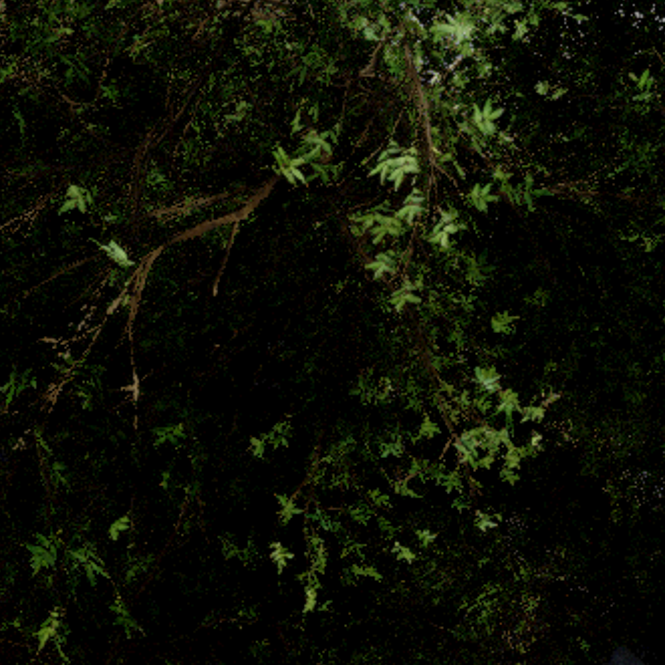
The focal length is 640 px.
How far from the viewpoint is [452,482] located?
82.4 inches

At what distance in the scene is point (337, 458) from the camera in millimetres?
2298

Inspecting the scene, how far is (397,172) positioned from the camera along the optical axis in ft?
5.74

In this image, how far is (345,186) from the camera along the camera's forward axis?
2169 millimetres

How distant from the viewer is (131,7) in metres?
2.40

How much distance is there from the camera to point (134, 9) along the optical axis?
2.60 meters

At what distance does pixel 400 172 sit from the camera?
1.75 metres

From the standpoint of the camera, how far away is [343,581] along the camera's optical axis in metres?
5.25

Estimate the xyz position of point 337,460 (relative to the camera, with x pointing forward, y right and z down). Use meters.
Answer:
(2.33, 0.03, 0.49)

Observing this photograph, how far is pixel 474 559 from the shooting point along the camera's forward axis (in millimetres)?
4838
